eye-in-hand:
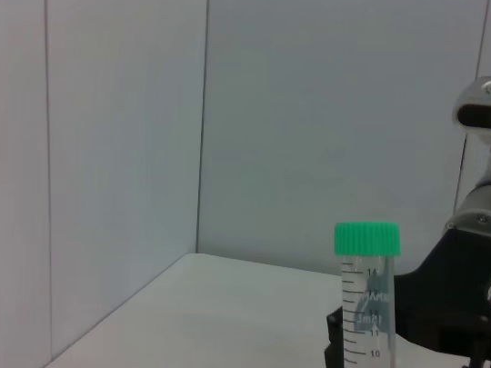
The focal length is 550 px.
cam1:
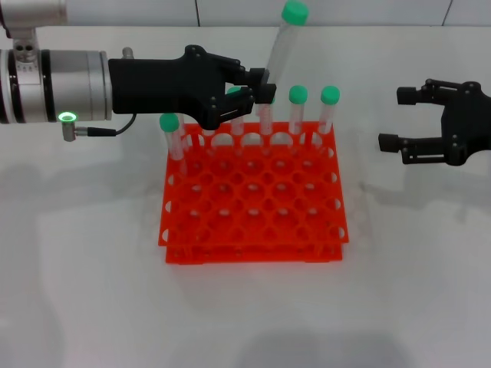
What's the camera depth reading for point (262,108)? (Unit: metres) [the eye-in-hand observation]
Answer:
0.782 meters, roughly.
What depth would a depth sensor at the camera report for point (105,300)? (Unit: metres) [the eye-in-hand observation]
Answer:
0.597 meters or so.
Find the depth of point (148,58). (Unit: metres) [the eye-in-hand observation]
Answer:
Estimated at 0.614 meters.
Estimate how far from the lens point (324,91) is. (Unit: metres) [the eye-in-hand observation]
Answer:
The camera is 0.754 meters from point (324,91).
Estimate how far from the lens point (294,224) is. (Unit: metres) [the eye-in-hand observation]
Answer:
The camera is 0.803 meters from point (294,224).
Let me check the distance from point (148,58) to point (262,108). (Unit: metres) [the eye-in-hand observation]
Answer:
0.215 meters or so.
